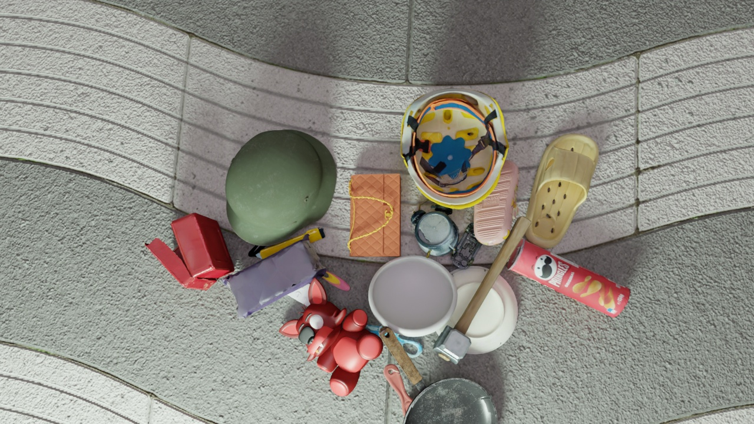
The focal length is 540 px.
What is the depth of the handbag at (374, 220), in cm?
113.8
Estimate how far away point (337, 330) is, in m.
1.02
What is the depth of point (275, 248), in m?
1.15
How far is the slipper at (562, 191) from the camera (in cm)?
111.8
